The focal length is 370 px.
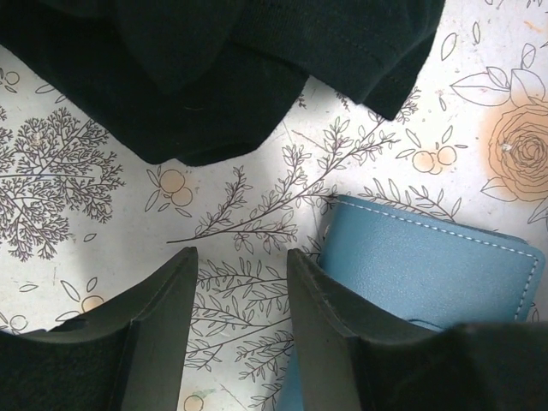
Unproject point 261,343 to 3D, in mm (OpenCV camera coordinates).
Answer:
(-5, 58, 153)

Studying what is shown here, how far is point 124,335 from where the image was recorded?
0.063 m

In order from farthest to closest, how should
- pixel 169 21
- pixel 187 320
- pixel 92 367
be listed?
pixel 187 320, pixel 169 21, pixel 92 367

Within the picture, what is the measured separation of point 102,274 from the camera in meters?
0.146

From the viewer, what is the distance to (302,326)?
4.21 inches

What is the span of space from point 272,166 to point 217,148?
0.055 metres

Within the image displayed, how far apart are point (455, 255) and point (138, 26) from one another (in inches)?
4.87

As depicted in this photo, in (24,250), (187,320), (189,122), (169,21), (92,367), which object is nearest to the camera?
(92,367)

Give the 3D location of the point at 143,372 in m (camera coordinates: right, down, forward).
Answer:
(-0.026, 0.033, 0.070)

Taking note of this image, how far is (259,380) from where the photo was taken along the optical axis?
0.153 m

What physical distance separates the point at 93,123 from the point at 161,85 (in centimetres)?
7.6

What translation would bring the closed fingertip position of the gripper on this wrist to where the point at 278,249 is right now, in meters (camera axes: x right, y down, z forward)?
(0.014, -0.002, 0.005)

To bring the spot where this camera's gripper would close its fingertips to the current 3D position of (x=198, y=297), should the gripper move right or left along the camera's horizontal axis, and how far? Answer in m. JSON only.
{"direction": "left", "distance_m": 0.019}

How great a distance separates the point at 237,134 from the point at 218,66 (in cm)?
1.8

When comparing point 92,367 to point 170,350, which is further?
point 170,350

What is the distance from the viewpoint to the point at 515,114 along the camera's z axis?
0.163 metres

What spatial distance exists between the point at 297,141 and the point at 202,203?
0.047 meters

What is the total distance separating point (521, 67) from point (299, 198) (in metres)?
0.110

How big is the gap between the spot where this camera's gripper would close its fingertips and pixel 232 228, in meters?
0.012

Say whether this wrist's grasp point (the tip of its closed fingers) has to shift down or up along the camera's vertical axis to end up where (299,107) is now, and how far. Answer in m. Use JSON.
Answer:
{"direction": "up", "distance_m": 0.061}

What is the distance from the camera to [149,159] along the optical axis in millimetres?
96

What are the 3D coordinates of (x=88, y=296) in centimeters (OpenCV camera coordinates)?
(-7.6, 3.8, 14.6)

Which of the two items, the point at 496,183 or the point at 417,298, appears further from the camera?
the point at 496,183

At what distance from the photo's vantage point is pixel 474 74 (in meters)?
0.161

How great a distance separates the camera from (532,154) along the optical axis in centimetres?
16.4

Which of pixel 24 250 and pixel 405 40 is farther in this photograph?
pixel 24 250

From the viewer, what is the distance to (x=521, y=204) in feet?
0.537
